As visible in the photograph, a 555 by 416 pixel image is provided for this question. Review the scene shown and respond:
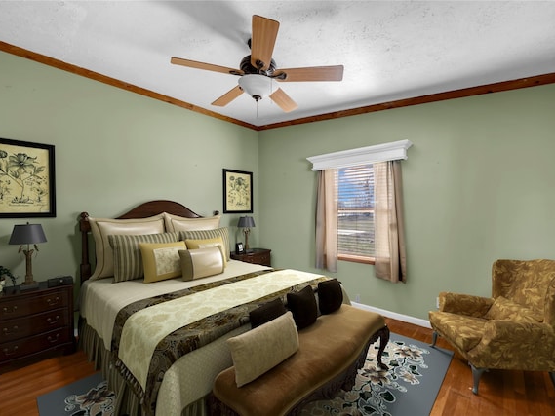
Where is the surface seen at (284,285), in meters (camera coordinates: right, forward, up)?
(0.06, 2.59, -0.72)

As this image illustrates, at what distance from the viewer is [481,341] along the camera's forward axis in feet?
7.32

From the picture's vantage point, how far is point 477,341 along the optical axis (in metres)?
2.25

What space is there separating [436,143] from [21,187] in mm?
4354

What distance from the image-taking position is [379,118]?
3.77 m

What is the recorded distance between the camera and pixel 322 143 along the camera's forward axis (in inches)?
167

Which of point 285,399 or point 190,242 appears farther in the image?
point 190,242

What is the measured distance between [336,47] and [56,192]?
3.01 metres

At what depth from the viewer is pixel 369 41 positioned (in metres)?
2.39

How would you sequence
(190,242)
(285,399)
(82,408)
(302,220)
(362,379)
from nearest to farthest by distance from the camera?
1. (285,399)
2. (82,408)
3. (362,379)
4. (190,242)
5. (302,220)

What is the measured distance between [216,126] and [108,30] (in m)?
2.09

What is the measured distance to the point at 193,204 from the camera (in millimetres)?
3964

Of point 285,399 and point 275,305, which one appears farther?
point 275,305

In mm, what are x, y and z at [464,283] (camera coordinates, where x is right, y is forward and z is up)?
(2091, 3221, -843)

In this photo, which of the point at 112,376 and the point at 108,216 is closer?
the point at 112,376

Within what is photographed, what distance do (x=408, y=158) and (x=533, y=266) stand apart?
1628mm

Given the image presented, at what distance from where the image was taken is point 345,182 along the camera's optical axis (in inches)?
159

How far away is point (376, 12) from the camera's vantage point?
79.9 inches

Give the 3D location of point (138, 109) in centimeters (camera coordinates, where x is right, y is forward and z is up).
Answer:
(-169, 333, 119)

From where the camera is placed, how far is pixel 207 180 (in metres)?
4.15

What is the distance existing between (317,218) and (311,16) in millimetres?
2686

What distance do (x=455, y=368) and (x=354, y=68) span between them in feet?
9.69

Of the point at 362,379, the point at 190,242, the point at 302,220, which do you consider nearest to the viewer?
the point at 362,379
